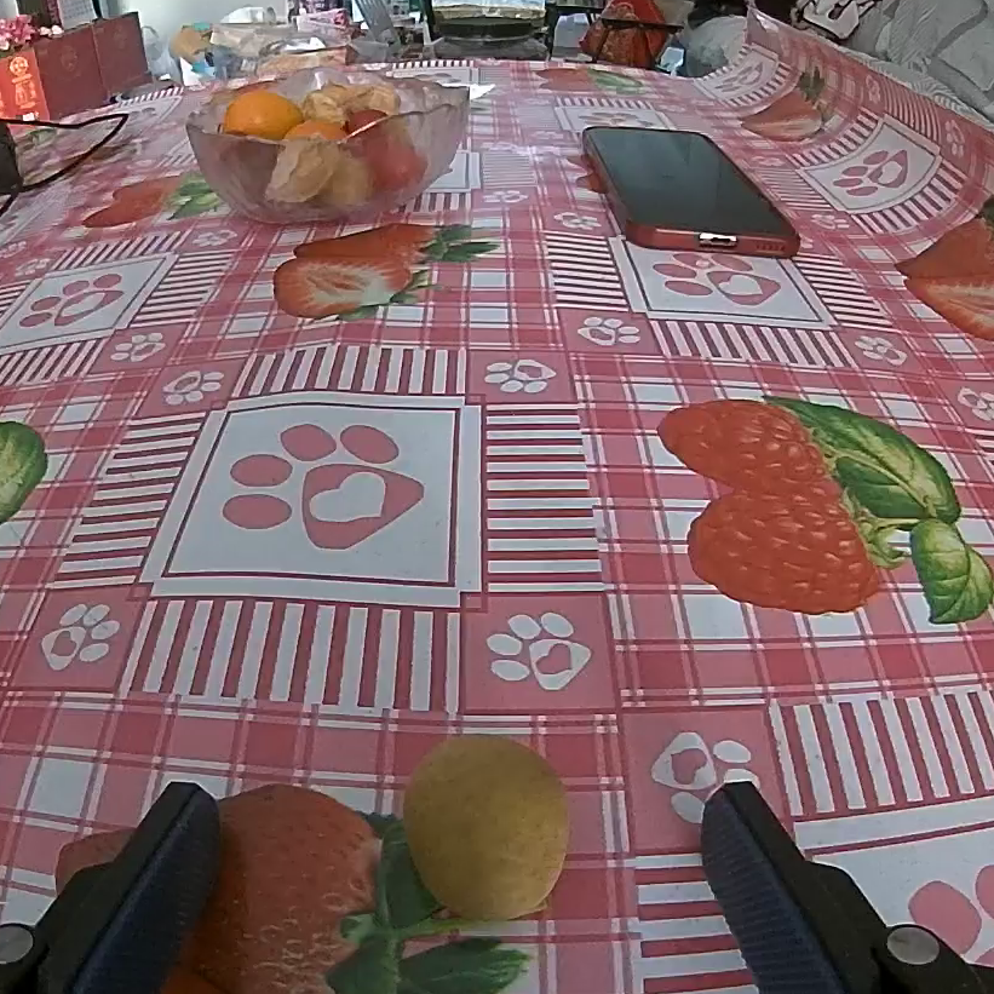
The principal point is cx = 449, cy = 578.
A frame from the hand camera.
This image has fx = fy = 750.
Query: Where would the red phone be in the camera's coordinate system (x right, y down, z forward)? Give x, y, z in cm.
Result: (9.5, -17.3, 28.3)
